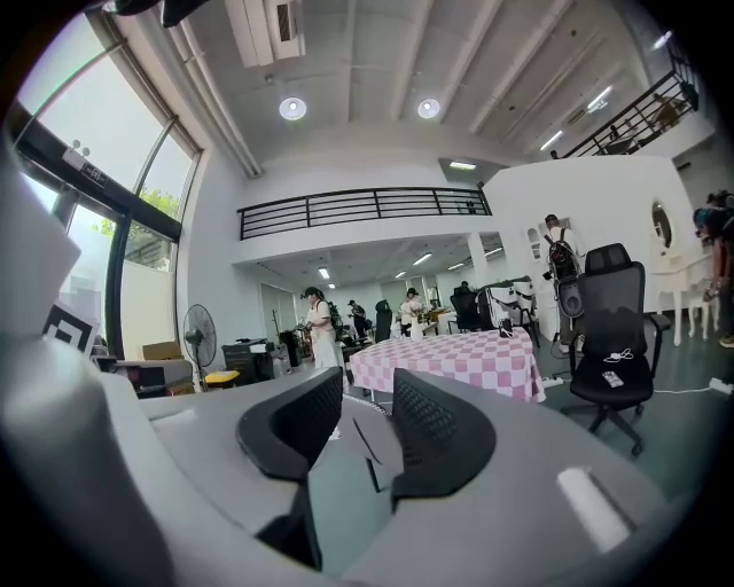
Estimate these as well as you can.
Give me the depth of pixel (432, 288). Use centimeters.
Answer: about 646.3 centimeters
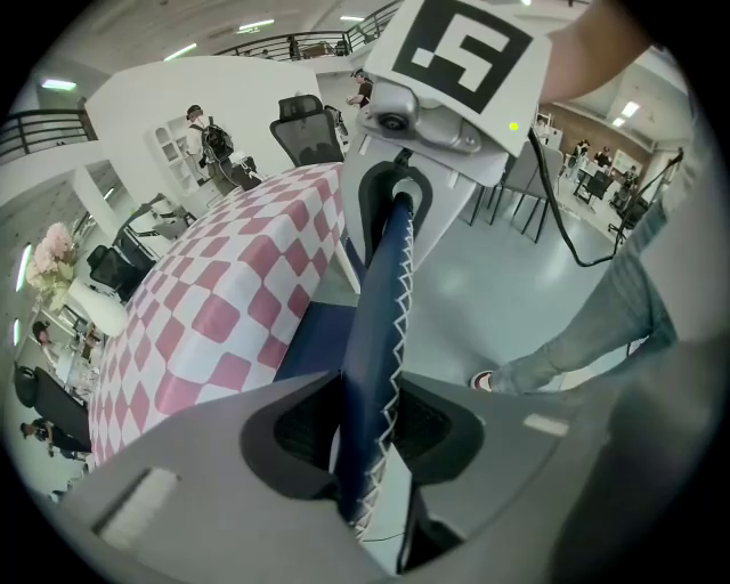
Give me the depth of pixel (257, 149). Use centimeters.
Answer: about 214.9 centimeters
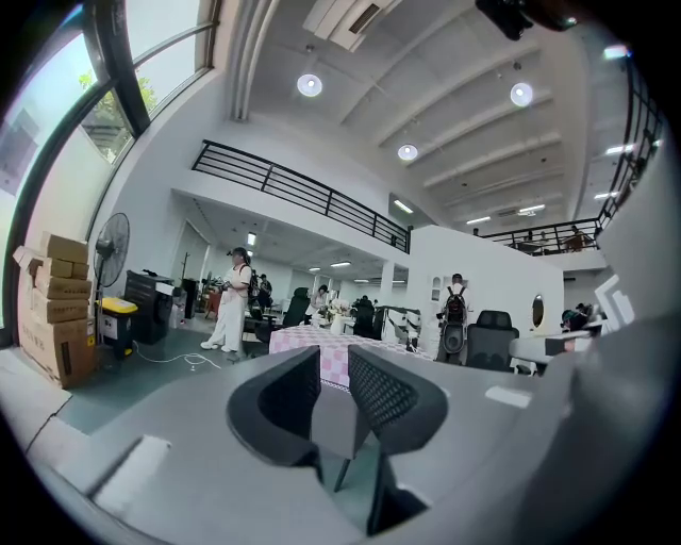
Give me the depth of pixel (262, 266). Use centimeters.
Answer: about 627.5 centimeters
